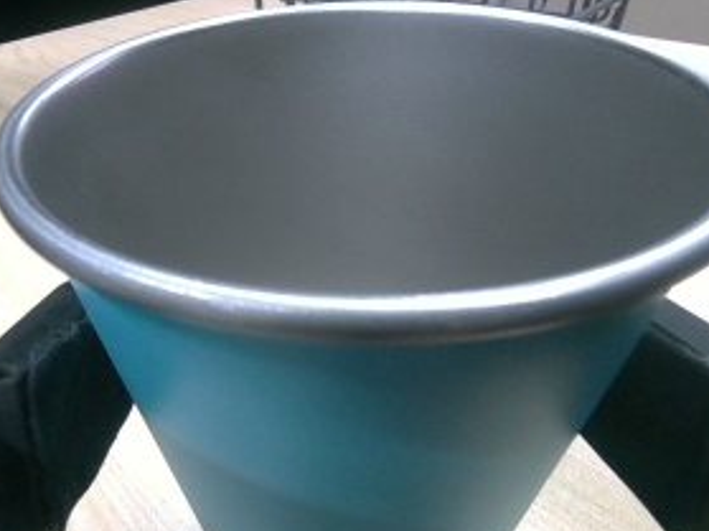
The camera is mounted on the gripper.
**Which object lies further away from the lens, the point at x=336, y=519 or the point at x=354, y=217?**
the point at x=354, y=217

**Identify whichever of the point at x=34, y=400 and the point at x=290, y=255 lies farther from the camera.**
the point at x=290, y=255

**how far is it the point at x=354, y=217 to the point at x=445, y=128
(in millimetres)**
about 23mm

**Taking depth into account, what's the distance between the point at x=651, y=16 and the point at x=168, y=13 (millimetres)?**
about 1234mm

**Which is the closer of the two, the point at x=651, y=16 or the point at x=445, y=128?**
the point at x=445, y=128

**Can you tell how far the point at x=168, y=13 is from the camera (millimetres)?**
about 555mm

**Measure the point at x=336, y=519 to the point at x=290, y=255, straight line. (in millimetres)**
about 54mm

